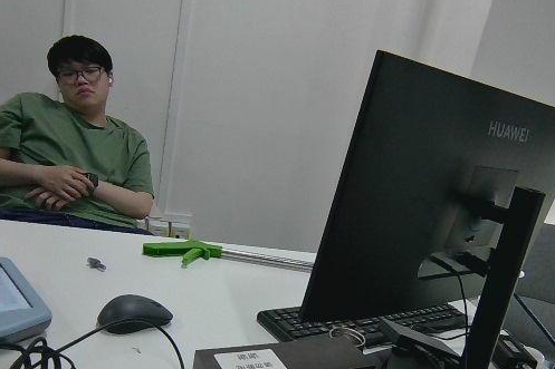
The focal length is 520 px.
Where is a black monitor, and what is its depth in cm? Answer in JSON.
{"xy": [446, 142], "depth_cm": 61.7}
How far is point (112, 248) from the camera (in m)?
1.043
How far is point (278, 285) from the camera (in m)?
1.051
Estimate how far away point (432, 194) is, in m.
0.646
